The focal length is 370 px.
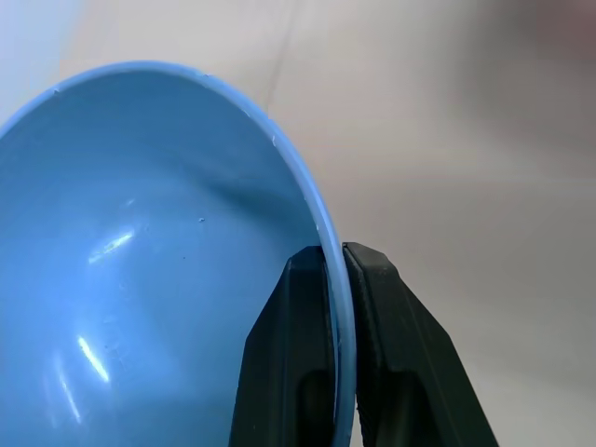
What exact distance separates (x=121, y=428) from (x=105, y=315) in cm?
4.1

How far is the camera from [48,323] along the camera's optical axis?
0.14 metres

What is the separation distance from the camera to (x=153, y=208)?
13.5 cm

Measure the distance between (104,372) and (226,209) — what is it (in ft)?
0.26

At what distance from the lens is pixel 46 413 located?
0.433 ft

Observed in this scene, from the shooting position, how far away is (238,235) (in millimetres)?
122

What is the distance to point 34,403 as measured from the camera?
0.433 feet

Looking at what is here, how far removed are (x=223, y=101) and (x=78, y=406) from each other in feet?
0.40

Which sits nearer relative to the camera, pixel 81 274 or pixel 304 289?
pixel 304 289

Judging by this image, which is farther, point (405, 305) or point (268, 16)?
point (268, 16)

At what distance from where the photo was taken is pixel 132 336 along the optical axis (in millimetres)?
136

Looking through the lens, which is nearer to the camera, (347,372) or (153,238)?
(347,372)

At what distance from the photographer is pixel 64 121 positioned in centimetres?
10.9

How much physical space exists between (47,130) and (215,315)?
7.8cm

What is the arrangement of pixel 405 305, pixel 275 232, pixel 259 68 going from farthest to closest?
pixel 259 68
pixel 275 232
pixel 405 305

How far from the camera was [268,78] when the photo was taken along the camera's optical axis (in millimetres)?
296

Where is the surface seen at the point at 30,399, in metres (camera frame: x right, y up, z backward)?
(-0.097, -0.064, -0.132)

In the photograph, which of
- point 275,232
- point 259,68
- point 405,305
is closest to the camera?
point 405,305

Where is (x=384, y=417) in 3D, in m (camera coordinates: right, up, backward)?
(0.015, -0.033, -0.062)

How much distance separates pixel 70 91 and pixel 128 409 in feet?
0.36

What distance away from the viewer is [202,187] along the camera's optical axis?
0.418 feet

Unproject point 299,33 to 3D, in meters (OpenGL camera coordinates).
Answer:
(0.001, 0.154, -0.293)
